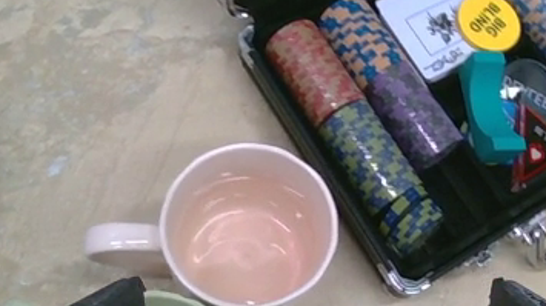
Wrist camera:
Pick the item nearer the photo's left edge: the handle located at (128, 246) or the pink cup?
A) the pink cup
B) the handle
B) the handle
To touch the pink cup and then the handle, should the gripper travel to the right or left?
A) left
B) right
A) left
